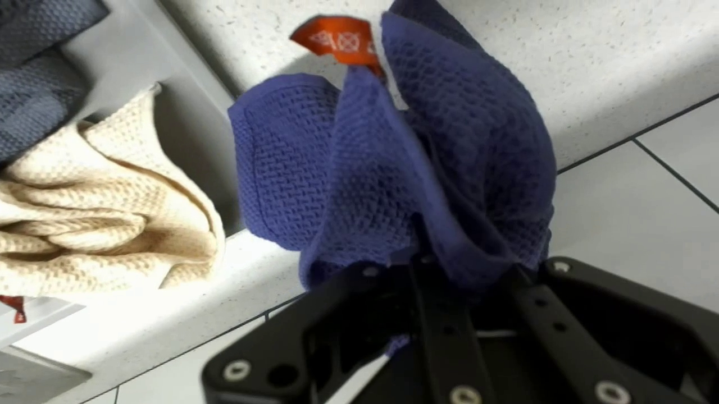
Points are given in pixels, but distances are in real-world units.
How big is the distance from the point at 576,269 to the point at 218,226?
230 millimetres

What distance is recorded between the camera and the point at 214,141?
27.8 cm

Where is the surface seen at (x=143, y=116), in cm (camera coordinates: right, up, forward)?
(-12.3, 4.5, 23.0)

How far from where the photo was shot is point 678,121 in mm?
374

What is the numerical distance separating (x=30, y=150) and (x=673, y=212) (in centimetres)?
45.4

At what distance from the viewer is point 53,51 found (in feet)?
0.690

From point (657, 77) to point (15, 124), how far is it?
0.457 meters

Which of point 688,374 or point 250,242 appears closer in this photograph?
point 688,374

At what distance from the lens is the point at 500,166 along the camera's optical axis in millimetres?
140

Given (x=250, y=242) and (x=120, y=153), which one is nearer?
(x=120, y=153)

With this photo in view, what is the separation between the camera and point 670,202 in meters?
0.337

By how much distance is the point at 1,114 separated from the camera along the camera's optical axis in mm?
227

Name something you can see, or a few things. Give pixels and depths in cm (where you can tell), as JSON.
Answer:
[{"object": "orange tag", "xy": [340, 41]}, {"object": "cloth", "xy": [382, 163], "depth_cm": 14.3}]

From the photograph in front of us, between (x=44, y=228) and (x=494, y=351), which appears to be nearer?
(x=494, y=351)

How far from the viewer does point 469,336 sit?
0.084m

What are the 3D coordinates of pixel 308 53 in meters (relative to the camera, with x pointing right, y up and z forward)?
(-0.034, 0.090, 0.256)

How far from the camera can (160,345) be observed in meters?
0.437

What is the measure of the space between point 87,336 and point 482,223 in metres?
0.424
